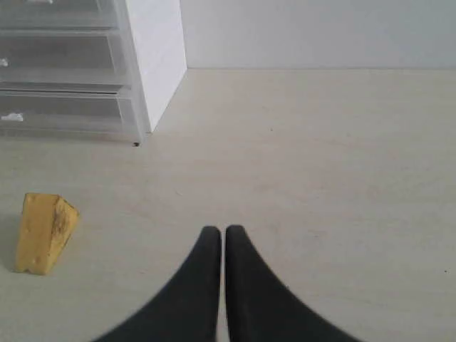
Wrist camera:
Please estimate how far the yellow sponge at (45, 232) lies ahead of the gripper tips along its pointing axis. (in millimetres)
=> Approx. 175 millimetres
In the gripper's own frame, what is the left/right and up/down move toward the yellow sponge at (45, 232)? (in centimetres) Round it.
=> Left 16 centimetres, down 10 centimetres
